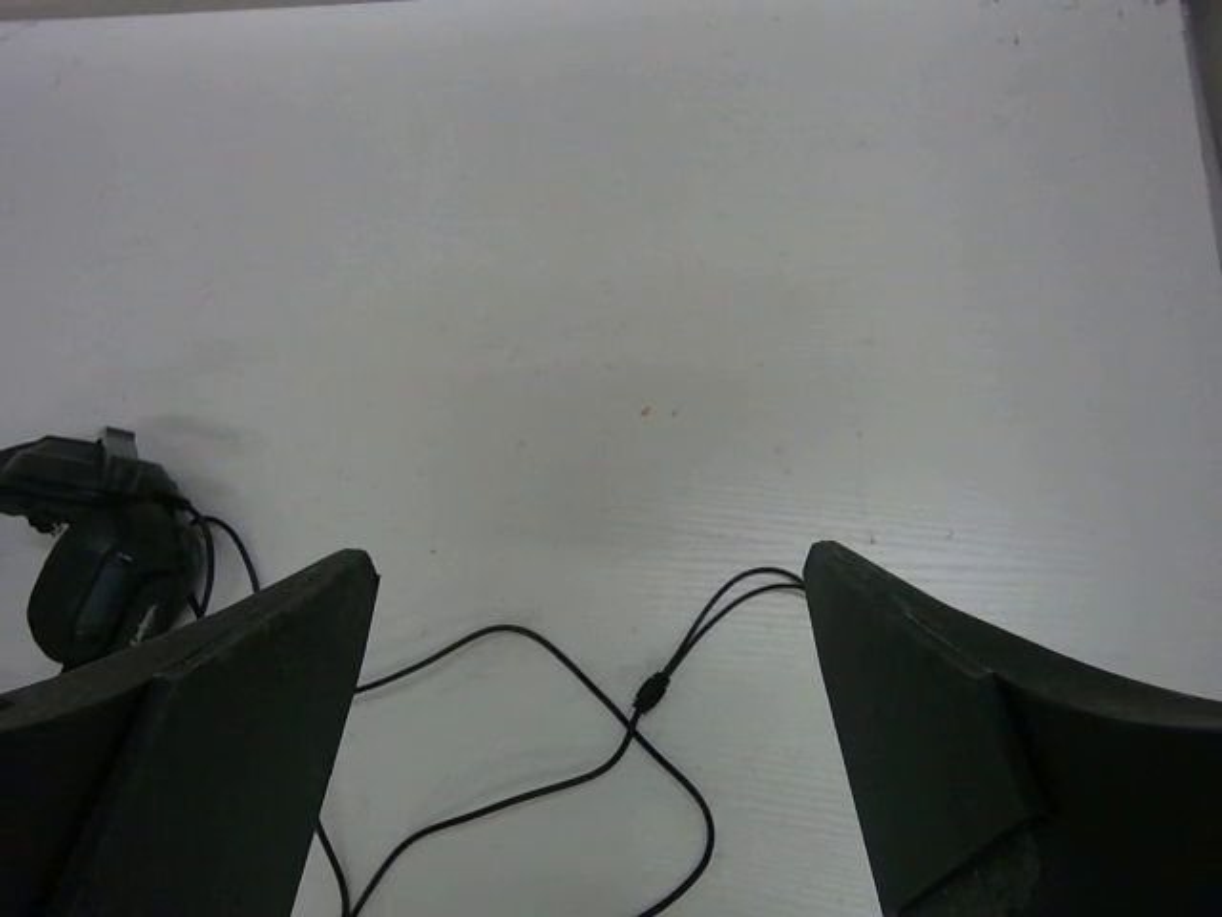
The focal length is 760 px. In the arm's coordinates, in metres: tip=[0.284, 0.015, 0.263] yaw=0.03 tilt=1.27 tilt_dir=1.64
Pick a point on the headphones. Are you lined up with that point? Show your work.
Headphones: at (121, 572)
Going straight down, the gripper lands at: (686, 689)
Gap right in the picture ≈ -0.275 m
Gap up in the picture ≈ 0.057 m
Picture right, in the arm's axes = (cos(yaw), sin(yaw)) = (cos(0.03), sin(0.03)) = (1.000, 0.030)
Picture up, in the arm's axes = (-sin(yaw), cos(yaw)) = (-0.030, 1.000)
Move = gap right * picture right + gap up * picture up = -0.275 * (1.000, 0.030) + 0.057 * (-0.030, 1.000) = (-0.277, 0.049) m
New position = tip + move = (0.284, 0.015) + (-0.277, 0.049) = (0.007, 0.064) m
Distance to move = sqrt((-0.277)^2 + 0.049^2) = 0.281 m
Lined up (within 0.02 m)? 0.281 >= 0.02, so no
